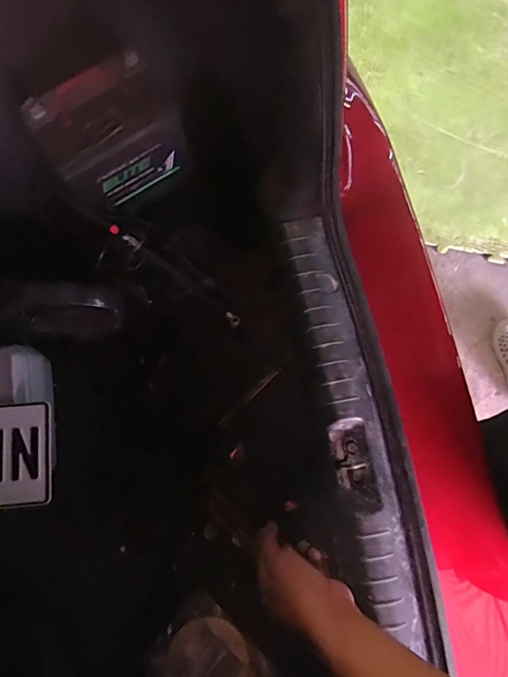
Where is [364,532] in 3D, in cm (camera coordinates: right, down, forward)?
(13.1, 23.1, 50.0)

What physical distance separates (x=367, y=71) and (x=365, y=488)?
4.859 ft

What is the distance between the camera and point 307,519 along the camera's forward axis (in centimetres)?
67.0

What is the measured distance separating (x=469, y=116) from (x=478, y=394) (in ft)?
2.985

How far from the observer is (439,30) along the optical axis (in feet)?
4.922

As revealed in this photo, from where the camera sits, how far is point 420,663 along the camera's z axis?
380 millimetres

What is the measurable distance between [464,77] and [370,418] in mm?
1447

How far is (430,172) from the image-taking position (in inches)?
53.40

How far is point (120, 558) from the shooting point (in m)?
0.675

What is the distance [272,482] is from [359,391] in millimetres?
240

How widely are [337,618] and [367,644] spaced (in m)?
0.033

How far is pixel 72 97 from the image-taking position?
1.960 feet

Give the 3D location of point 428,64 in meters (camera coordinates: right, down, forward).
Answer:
(0.600, -0.942, 1.451)

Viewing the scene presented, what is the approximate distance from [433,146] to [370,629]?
4.618 ft

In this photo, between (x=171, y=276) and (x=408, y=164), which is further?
(x=408, y=164)

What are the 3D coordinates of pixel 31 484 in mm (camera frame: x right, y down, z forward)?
(-303, 199, 574)

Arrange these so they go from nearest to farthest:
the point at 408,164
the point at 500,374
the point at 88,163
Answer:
the point at 88,163 → the point at 500,374 → the point at 408,164

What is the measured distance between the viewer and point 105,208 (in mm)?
700

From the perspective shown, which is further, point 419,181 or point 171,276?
point 419,181

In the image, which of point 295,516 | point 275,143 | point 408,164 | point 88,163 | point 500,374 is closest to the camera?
point 275,143

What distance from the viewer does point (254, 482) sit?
2.251ft

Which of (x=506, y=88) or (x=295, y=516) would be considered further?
(x=506, y=88)

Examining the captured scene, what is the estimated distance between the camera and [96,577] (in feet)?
2.175
